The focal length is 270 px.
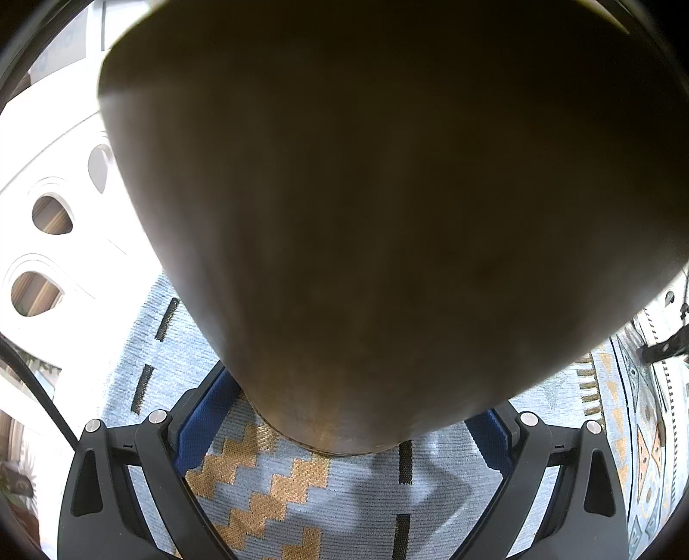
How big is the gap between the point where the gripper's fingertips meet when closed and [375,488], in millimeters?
68

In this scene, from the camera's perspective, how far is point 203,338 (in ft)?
0.39

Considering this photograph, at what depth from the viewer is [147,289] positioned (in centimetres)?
12.5

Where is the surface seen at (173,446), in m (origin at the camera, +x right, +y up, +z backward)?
(-0.051, -0.048, -0.057)

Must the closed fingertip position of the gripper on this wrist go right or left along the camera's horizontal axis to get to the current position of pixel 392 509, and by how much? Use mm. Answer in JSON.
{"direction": "right", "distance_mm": 22}

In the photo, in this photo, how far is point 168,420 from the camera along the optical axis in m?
0.06

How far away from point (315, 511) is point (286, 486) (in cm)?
1.6

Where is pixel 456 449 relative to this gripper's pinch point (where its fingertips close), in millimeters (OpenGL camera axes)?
(54, -42, 32)

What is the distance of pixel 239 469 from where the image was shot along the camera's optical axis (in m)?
0.09

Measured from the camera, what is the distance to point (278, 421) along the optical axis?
0.09m

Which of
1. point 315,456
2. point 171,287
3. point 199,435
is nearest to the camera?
point 199,435

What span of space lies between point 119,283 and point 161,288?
0.142 ft

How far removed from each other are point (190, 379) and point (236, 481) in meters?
0.05

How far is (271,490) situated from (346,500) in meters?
0.03

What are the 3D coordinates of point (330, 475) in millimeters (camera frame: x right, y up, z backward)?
(-5, -78, -89)

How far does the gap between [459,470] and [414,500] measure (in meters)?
0.03

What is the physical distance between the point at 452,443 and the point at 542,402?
2.86 inches

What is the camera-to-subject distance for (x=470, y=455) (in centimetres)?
9.6

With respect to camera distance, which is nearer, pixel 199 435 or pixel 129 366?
pixel 199 435

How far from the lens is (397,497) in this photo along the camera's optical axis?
8.4cm

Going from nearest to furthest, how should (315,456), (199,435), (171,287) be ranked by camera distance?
1. (199,435)
2. (315,456)
3. (171,287)

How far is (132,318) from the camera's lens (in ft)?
0.37

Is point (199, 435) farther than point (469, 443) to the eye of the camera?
No

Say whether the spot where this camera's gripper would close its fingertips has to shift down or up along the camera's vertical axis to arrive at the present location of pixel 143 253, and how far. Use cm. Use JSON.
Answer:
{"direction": "up", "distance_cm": 5.8}

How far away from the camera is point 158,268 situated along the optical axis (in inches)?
5.33

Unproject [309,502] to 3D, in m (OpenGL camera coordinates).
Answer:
(-0.013, -0.088, -0.080)

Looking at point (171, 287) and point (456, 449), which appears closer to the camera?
point (456, 449)
